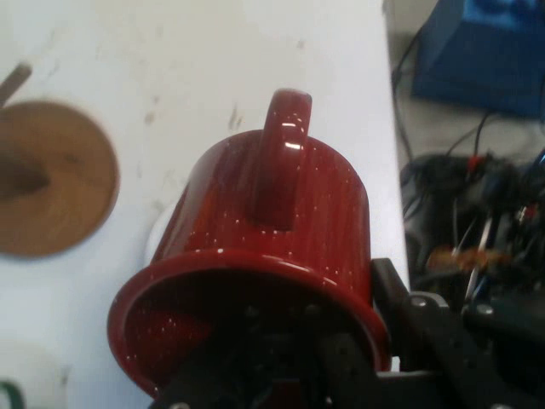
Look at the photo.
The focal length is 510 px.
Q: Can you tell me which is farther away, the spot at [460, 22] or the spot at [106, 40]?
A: The spot at [460, 22].
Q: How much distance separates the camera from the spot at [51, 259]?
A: 463 millimetres.
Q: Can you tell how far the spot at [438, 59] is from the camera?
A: It's 1309 millimetres away.
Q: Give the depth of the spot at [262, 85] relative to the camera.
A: Its depth is about 503 millimetres.
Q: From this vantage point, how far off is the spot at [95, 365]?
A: Close to 447 millimetres.
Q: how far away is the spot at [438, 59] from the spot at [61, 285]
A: It comes to 1130 millimetres.
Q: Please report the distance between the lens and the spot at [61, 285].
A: I'd estimate 458 millimetres.
